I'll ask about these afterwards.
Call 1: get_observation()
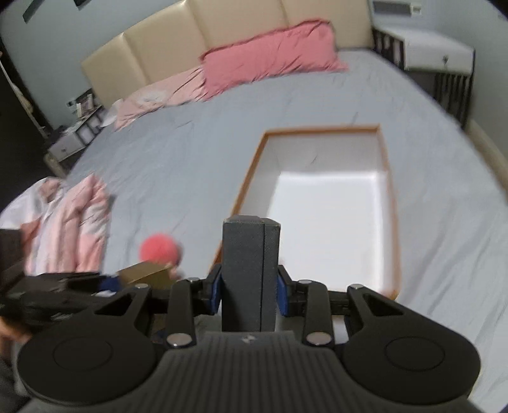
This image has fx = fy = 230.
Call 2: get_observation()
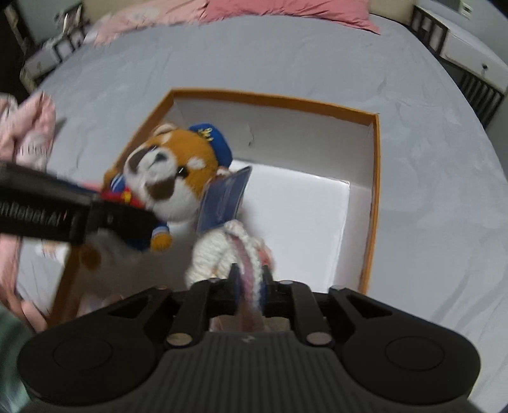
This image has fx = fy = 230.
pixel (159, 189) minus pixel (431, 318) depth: -53mm
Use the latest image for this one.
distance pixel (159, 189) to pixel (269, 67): 426mm
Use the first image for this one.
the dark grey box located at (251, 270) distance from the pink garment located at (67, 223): 584mm
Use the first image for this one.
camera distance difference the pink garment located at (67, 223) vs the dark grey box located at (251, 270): 356mm
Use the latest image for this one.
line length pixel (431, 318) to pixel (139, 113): 575mm
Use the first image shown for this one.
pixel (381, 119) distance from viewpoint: 535mm
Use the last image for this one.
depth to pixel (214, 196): 163mm
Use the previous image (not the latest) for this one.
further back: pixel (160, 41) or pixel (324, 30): Pixel (160, 41)
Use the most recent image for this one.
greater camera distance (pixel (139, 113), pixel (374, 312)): Pixel (139, 113)
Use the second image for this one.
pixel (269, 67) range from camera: 443mm
